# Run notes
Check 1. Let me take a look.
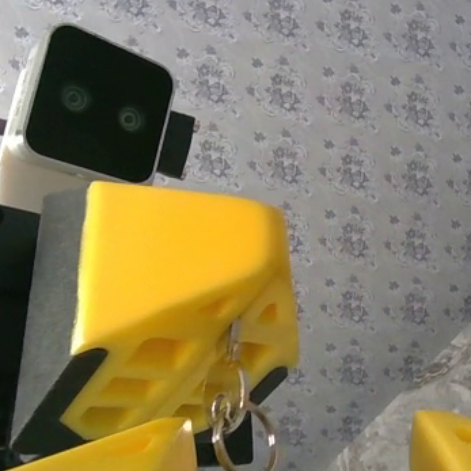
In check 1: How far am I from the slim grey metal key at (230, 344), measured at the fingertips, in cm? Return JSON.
{"value_cm": 2.3}

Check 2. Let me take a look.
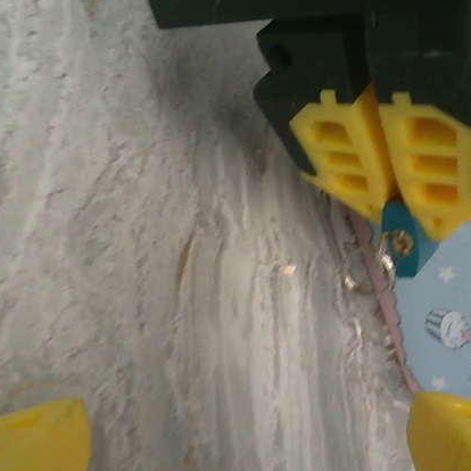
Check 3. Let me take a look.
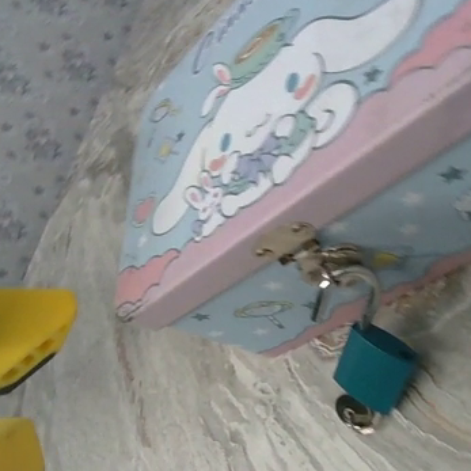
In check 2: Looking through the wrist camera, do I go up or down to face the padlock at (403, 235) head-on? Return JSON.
{"value": "up"}

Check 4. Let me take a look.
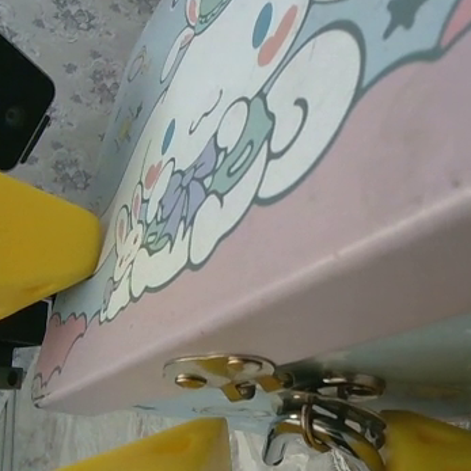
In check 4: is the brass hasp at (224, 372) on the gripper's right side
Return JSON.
{"value": false}

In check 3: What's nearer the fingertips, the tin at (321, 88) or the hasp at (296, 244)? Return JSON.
{"value": "hasp"}

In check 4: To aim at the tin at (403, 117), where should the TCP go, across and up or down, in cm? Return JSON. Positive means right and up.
{"right_cm": 0.8, "up_cm": 6.2}

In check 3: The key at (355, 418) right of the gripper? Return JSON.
{"value": true}

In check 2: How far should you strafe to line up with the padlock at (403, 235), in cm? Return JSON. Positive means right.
{"right_cm": 4.7}

